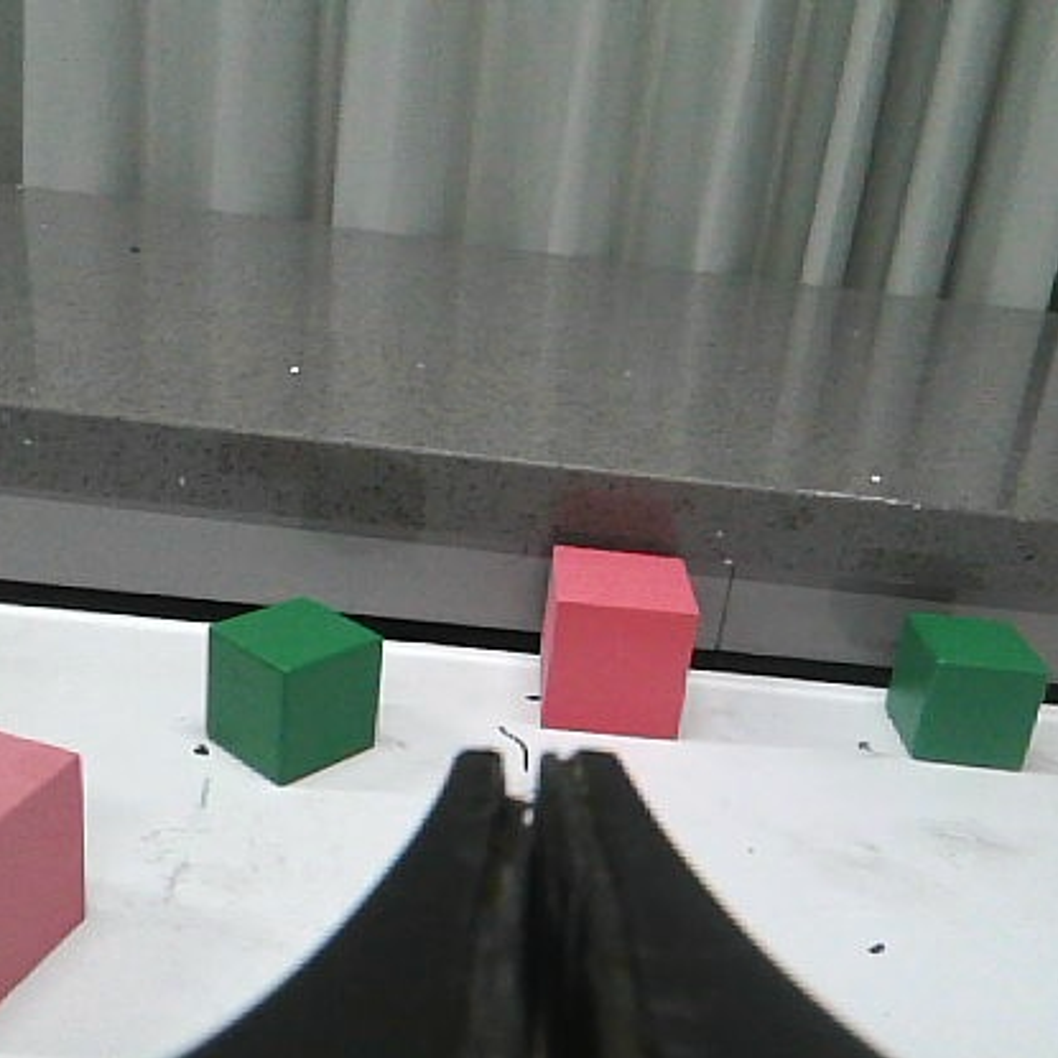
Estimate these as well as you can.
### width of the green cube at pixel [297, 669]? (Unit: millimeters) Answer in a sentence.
The green cube at pixel [297, 669] measures 64 millimeters across.

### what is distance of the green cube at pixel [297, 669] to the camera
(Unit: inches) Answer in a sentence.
The distance from the camera to the green cube at pixel [297, 669] is 17.9 inches.

